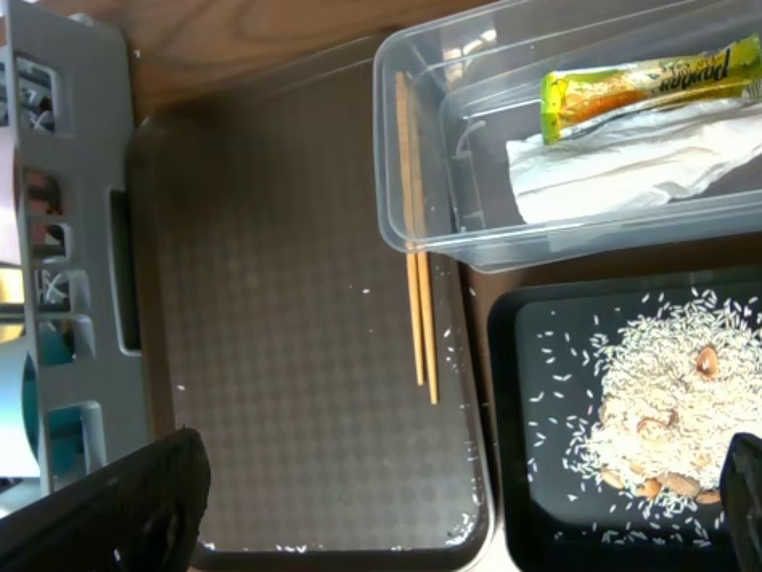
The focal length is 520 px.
| sensor-to-brown tray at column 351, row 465 distance (m) | 0.405 |
| the brown tray left/right from fingers (m; count right as positive) | -0.085 |
